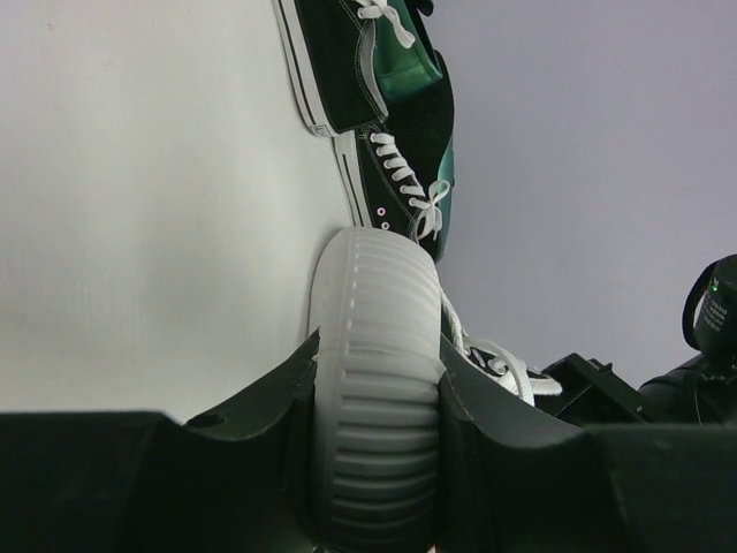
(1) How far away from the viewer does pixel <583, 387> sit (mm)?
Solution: The depth is 267mm.
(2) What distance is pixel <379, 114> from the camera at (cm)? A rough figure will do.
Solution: Somewhere near 44cm.
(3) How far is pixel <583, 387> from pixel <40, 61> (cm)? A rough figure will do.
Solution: Roughly 34cm in a straight line.
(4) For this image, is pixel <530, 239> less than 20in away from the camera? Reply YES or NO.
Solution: NO.
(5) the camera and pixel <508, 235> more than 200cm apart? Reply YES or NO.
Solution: NO.
